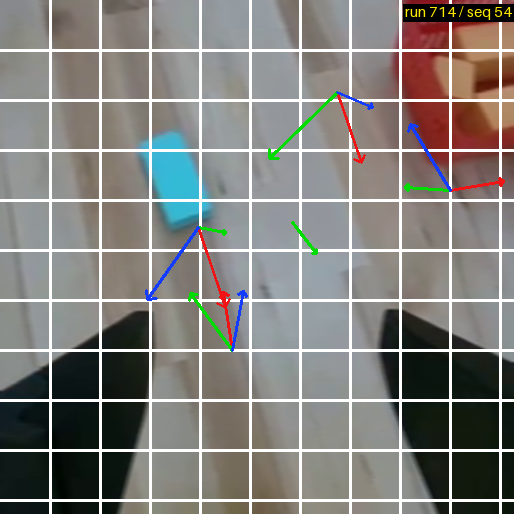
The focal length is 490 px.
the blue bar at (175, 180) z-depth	311 millimetres
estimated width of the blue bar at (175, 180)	29 millimetres
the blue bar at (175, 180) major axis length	63 millimetres
